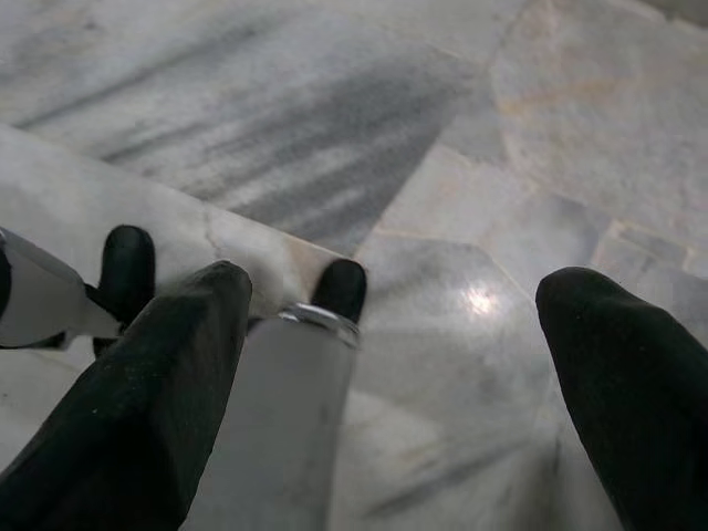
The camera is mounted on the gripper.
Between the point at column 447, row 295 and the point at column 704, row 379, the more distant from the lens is the point at column 447, row 295.
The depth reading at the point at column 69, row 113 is 63 cm.
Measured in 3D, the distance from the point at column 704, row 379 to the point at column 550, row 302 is 4 cm.
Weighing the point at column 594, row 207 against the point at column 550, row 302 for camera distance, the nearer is the point at column 550, row 302.
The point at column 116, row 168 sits 63 cm from the camera.
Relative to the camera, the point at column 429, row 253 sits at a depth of 64 cm.
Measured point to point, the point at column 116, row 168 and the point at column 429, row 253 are 46 cm apart.
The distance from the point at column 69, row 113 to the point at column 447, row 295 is 60 cm.
